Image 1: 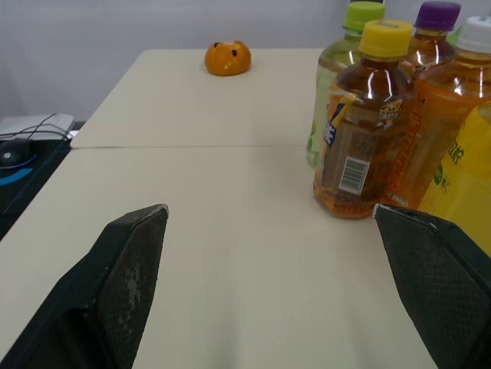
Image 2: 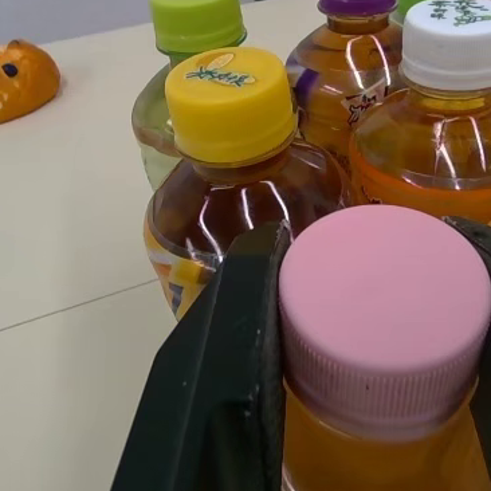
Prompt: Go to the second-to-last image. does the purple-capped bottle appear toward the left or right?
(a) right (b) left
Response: a

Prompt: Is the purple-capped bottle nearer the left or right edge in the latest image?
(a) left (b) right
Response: b

